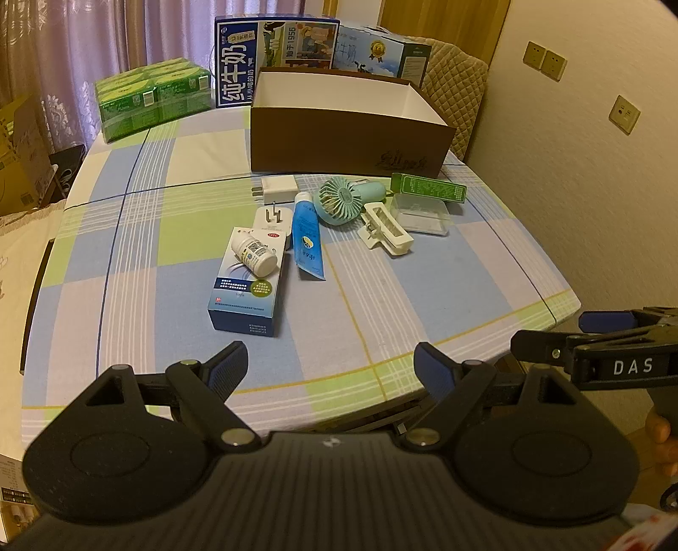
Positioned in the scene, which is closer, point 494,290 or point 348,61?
point 494,290

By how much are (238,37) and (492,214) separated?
2.078 ft

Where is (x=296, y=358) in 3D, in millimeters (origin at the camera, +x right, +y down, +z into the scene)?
(-34, 89, 308)

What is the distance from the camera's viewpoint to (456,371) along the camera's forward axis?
0.096 metres

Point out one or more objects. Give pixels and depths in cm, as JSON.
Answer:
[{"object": "brown box", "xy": [348, 140], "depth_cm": 47.5}, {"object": "checked cloth", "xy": [170, 263], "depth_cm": 36.1}]

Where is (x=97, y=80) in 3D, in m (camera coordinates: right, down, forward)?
(-1.199, -0.969, 1.060)

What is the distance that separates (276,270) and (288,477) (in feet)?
0.932

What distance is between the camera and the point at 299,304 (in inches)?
13.79

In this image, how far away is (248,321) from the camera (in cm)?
29.6

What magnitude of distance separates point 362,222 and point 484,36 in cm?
97.8

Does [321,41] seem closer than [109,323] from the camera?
No

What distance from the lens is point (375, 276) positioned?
39.0 cm

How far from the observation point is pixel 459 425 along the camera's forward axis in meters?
0.063

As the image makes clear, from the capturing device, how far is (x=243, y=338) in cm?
31.1

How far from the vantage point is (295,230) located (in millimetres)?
389

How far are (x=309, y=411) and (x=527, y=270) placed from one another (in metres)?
0.394

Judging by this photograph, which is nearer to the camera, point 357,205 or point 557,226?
point 357,205

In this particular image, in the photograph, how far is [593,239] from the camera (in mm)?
728
